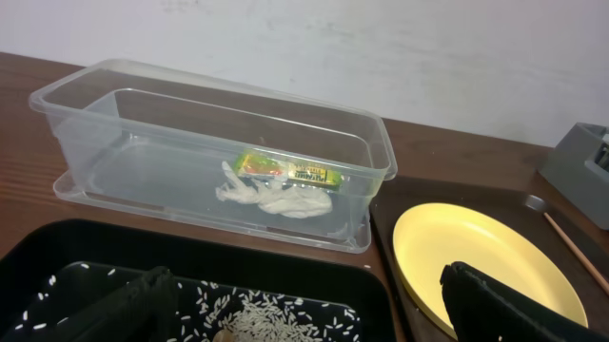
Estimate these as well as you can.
Checking: how far is pixel (162, 124) from my camera right now?
1. 0.082 m
2. 0.388 m
3. 0.179 m
4. 0.844 m
2.
Pixel (426, 92) and pixel (255, 102): which is further from the camera?
1. pixel (426, 92)
2. pixel (255, 102)
1.
Depth ordering question: pixel (167, 138) in front of pixel (474, 22) relative to the camera?
1. No
2. Yes
2.
distance from camera to pixel (79, 303)?
1. 0.222 m
2. 0.436 m
1.
Please give distance of pixel (474, 22) from pixel (382, 99).
1. 0.200 m
2. 0.367 m
1.
How far off is pixel (382, 99) from whoever took this picture?
1. 0.601 m
2. 1.823 m
3. 1.047 m
1.
how far between pixel (255, 102) and pixel (79, 303)
1. 0.114 m
2. 0.077 m
3. 0.254 m
4. 0.170 m
3.
